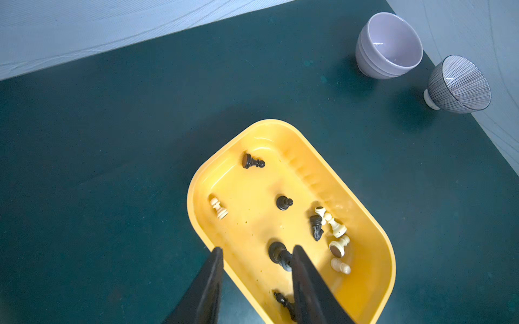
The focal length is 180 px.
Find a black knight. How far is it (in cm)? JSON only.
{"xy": [316, 227], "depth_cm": 25.9}
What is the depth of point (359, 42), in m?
0.331
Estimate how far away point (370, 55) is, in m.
0.315
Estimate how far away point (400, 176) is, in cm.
32.8
